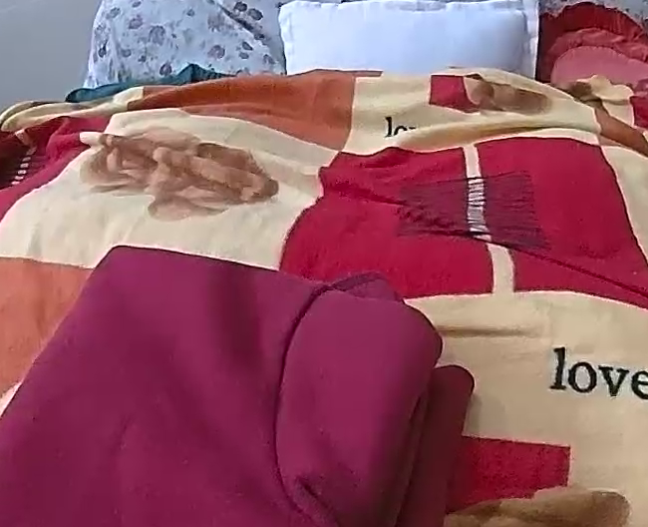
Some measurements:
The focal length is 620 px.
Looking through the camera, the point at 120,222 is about 42.9 cm away.
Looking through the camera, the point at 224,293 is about 28.0 cm away.
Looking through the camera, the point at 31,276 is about 41.4 cm away.
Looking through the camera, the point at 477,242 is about 37.5 cm away.
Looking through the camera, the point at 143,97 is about 67.0 cm away.
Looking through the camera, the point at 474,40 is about 86.0 cm away.
